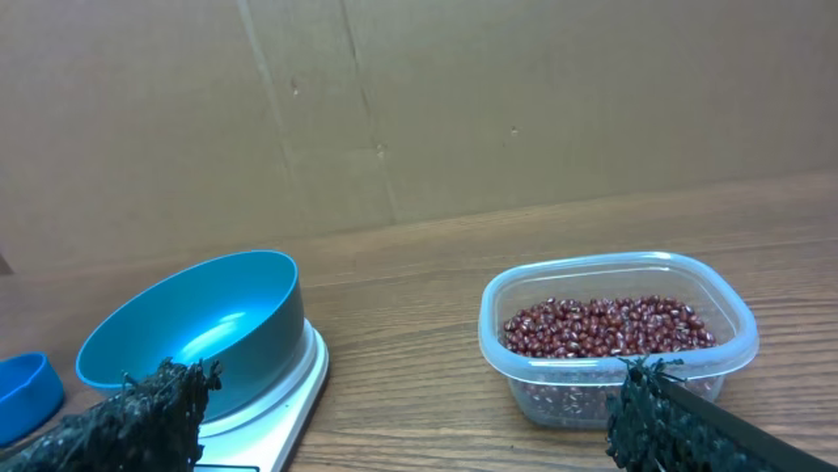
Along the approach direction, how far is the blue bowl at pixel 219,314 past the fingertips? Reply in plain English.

The gripper's remaining advance to be level with the blue bowl at pixel 219,314 is 0.268 m.

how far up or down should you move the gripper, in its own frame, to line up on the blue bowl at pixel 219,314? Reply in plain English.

For the arm to point straight at the blue bowl at pixel 219,314, its up/down shift in the gripper frame is 0.170 m down.

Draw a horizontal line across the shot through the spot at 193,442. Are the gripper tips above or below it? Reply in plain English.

The gripper tips appear above the spot at 193,442 in the shot.

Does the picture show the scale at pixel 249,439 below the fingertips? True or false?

True.

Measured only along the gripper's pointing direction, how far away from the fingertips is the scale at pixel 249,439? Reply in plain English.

Projected onto the approach axis, the distance from the fingertips to the scale at pixel 249,439 comes to 0.143 m.

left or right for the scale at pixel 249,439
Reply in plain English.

To grasp the scale at pixel 249,439, the jaws have to slide left.

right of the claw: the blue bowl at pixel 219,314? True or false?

False.

